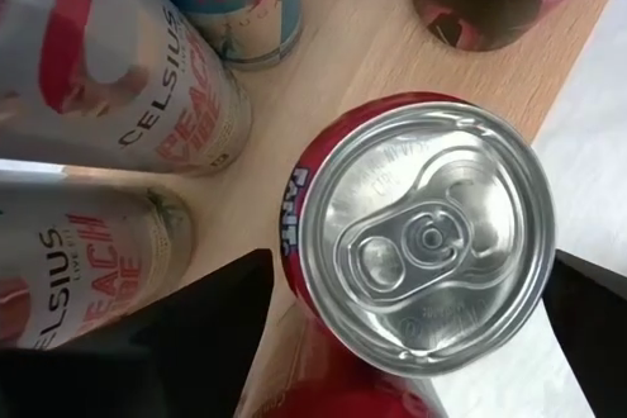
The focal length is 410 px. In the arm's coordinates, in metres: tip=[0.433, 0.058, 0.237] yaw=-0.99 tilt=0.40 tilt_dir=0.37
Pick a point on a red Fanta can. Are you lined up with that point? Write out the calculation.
Red Fanta can: pixel (424, 233)
Going straight down, the gripper lands at: (402, 265)
Error right in the picture ≈ -0.001 m
Error up in the picture ≈ 0.010 m
Picture right, in the arm's axes = (cos(yaw), sin(yaw)) = (cos(-0.99), sin(-0.99)) = (0.549, -0.836)
Picture up, in the arm's axes = (-sin(yaw), cos(yaw)) = (0.836, 0.549)
Move = error right × picture right + error up × picture up = -0.001 × (0.549, -0.836) + 0.010 × (0.836, 0.549) = (0.008, 0.006) m
Goal = tip + move = (0.433, 0.058) + (0.008, 0.006) = (0.441, 0.064) m
Distance to move = √(0.008² + 0.006²) = 0.010 m
Lined up (within 0.02 m)? 0.010 < 0.02, so yes
